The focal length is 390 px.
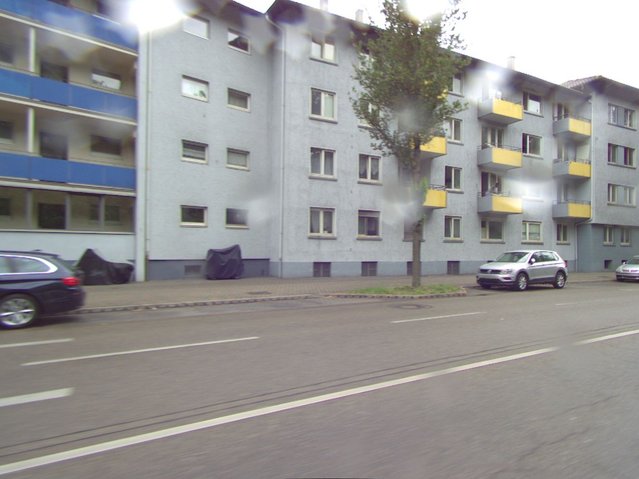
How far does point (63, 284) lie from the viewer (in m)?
8.17

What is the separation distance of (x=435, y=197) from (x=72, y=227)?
1619cm

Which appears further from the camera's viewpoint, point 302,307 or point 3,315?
point 302,307

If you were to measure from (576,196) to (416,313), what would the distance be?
24314 mm

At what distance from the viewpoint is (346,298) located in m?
11.8

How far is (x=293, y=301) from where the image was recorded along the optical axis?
11.3 metres

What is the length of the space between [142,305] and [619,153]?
32.5m

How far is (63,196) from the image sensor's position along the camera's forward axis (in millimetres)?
15398

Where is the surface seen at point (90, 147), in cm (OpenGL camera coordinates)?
(-922, 357, -1619)

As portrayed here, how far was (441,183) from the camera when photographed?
817 inches

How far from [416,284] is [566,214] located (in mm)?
19169

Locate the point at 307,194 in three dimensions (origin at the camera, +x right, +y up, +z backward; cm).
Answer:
(-54, 199, -1840)

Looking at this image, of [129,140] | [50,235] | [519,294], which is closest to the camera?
[519,294]

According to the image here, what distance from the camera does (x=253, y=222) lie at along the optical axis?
18753mm

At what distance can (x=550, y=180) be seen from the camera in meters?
26.1

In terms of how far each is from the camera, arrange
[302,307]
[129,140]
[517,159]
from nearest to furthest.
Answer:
1. [302,307]
2. [129,140]
3. [517,159]

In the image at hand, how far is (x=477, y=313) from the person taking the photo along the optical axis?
8.60 m

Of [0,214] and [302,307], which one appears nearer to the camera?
[302,307]

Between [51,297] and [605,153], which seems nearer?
[51,297]

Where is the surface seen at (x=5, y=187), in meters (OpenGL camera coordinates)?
(-11.09, 1.77, -14.32)

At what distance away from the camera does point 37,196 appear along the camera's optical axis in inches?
586

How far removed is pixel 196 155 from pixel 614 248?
1132 inches

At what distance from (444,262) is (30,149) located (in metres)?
19.7
